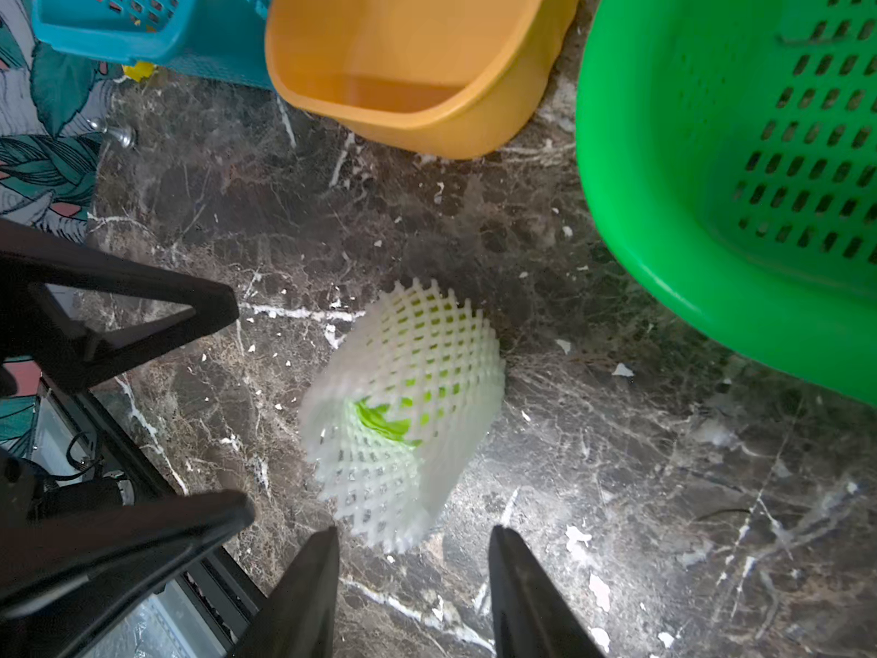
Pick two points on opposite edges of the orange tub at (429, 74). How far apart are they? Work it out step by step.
True size ≈ 14.7 cm
Opposite edges: (271, 79), (547, 79)
Size in pixels = 547 − 271 = 276 px
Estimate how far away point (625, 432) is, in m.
0.173
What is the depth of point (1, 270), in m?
0.113
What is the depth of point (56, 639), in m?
0.090
